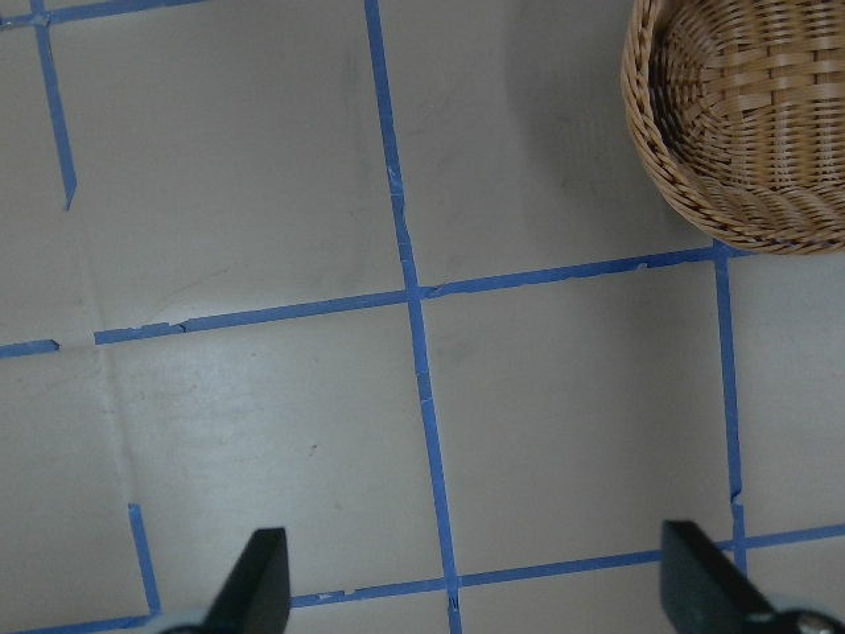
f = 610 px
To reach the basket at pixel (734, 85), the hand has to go right.
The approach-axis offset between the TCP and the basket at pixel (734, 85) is 29.8 centimeters.
